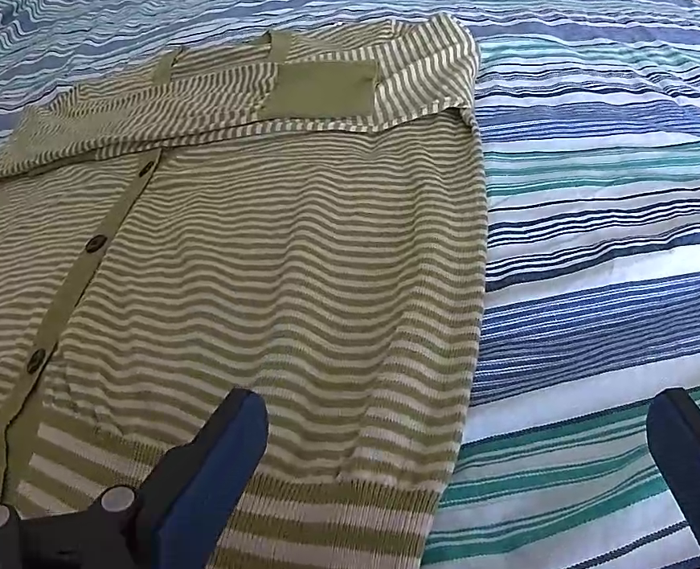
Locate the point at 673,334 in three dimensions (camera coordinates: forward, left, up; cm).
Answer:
(17.7, -13.5, -2.3)

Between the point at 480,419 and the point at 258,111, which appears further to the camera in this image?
the point at 258,111

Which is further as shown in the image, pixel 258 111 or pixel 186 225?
pixel 258 111

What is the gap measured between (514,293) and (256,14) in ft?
1.88

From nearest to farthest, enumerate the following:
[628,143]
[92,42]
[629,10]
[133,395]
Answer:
[133,395], [628,143], [629,10], [92,42]

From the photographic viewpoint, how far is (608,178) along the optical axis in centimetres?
26.6

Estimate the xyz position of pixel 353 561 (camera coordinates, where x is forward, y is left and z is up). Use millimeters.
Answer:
(132, 3, -82)

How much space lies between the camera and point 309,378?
0.19m

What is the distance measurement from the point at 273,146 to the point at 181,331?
0.17 m

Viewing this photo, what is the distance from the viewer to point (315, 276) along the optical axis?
0.23 meters

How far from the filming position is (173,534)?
0.07 meters

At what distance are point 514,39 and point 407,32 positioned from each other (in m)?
0.10

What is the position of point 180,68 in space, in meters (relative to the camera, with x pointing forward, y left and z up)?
(0.483, 0.194, 0.226)

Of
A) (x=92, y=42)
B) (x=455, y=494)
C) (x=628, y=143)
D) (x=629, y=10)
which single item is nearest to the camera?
(x=455, y=494)

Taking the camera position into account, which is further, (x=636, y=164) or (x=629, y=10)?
(x=629, y=10)

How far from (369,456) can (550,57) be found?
39.8 cm

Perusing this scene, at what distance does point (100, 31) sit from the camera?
0.73m

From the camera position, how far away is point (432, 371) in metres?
0.18

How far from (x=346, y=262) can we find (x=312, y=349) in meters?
0.05

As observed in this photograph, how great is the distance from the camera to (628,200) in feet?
0.81

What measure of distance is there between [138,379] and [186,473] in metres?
0.13

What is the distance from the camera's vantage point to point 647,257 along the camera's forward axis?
211 mm

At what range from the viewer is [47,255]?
27.8cm
